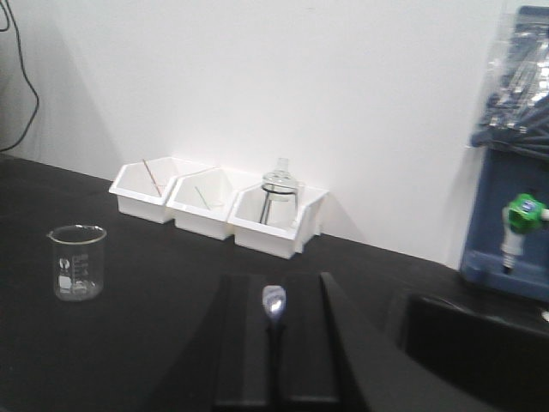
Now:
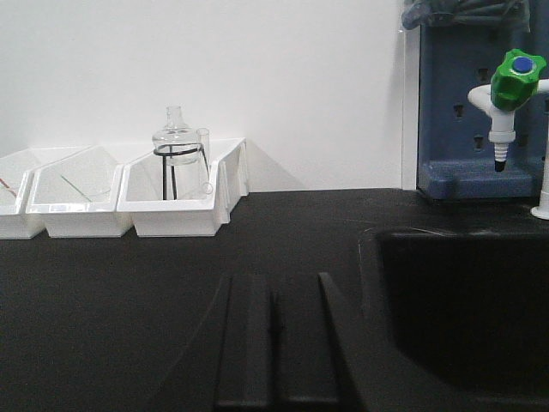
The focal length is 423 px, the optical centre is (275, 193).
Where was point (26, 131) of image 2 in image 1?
[174, 145]
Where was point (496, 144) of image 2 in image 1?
[507, 253]
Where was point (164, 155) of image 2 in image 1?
[268, 191]
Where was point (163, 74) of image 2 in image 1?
[282, 130]
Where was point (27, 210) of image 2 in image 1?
[168, 204]
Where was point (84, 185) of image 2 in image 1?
[205, 196]
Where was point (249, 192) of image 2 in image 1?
[321, 233]
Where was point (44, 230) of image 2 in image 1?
[172, 220]
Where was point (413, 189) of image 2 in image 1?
[455, 268]
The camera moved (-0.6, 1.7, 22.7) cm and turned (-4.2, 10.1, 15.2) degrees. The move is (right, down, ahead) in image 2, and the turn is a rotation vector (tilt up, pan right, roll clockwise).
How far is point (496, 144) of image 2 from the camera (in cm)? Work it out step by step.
Match in image 1: (507, 253)
Lens distortion: small
Without the rotation = (507, 253) rotated by (4.2, -10.1, -15.2) degrees = (421, 170)
Shift in x = 421 - 496 = -75 px
Pixels from centre = 421 - 275 = 146 px
Depth = (focal length * move right - pixels from centre * move ahead) / shift = (423 * (-0.6) - 146 * 22.7) / (-75) = (-253.8 - 3314.2) / (-75) = -3568 / (-75) = 47.6 cm
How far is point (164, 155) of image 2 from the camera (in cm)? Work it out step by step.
Match in image 1: (268, 191)
Lens distortion: small
Without the rotation = (268, 191) rotated by (4.2, -10.1, -15.2) degrees = (189, 172)
Shift in x = 189 - 164 = 25 px
Pixels from centre = 189 - 275 = -86 px
Depth = (focal length * move right - pixels from centre * move ahead) / shift = (423 * (-0.6) - (-86) * 22.7) / 25 = (-253.8 - (-1952.2)) / 25 = 1698.4 / 25 = 67.9 cm
